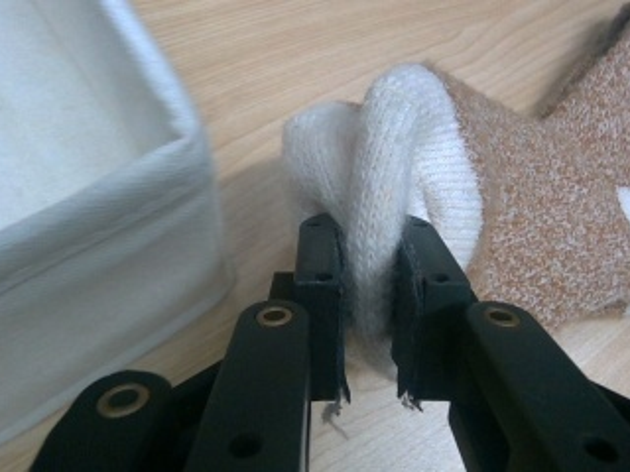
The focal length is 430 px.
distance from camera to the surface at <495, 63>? About 24.5 cm.
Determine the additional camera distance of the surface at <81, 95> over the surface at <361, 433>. It's 3.1 cm deeper.
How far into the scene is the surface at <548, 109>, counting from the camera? Somewhere near 22.8 cm.
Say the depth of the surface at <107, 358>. Maybe 14.2 cm.
